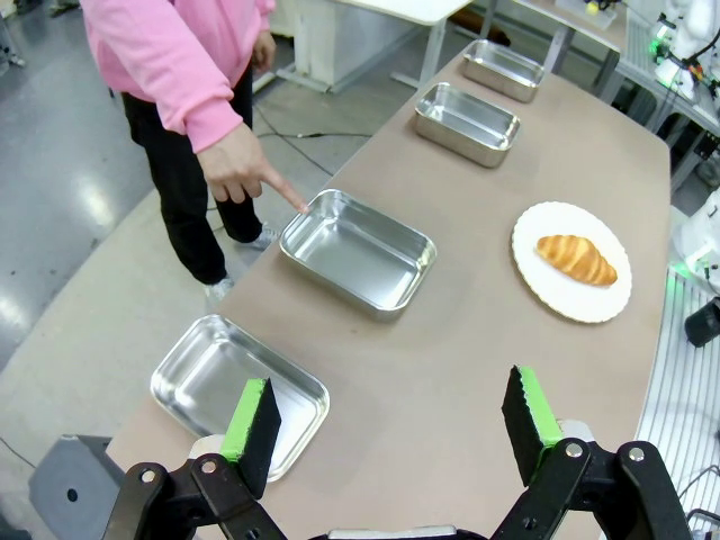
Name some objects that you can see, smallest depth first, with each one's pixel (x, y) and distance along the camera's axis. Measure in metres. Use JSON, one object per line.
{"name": "rectangular metal tray", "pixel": [201, 380], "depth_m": 0.462}
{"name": "white plate", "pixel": [575, 300], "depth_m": 0.552}
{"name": "croissant bread", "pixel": [576, 257], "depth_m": 0.556}
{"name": "rectangular metal tray", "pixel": [374, 260], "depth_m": 0.568}
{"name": "black cylindrical object", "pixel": [703, 325], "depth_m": 0.663}
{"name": "rectangular metal tray", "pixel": [480, 131], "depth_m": 0.732}
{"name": "rectangular metal tray", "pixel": [498, 68], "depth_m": 0.847}

